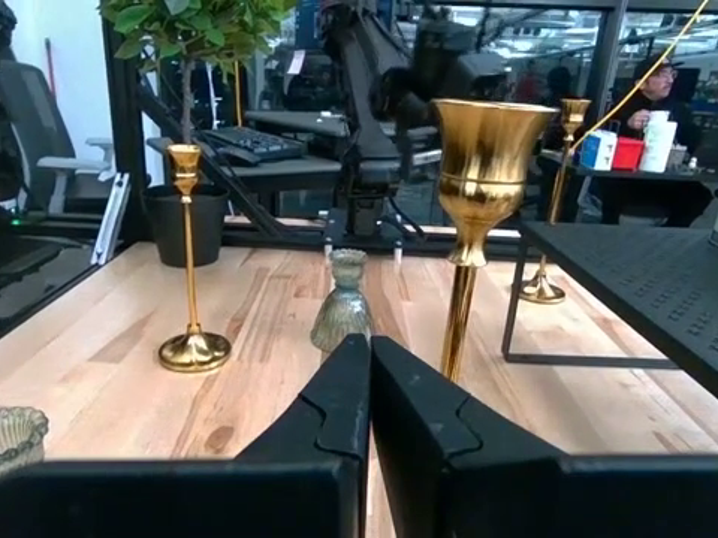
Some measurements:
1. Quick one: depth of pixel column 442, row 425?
6.5 cm.
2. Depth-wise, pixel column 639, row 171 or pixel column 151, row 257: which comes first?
Pixel column 151, row 257.
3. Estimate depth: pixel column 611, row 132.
240.8 cm.
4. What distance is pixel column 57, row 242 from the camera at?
73.8 cm.
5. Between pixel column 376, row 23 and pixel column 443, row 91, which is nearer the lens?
Pixel column 443, row 91.
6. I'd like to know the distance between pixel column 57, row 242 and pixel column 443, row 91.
62.4 cm.
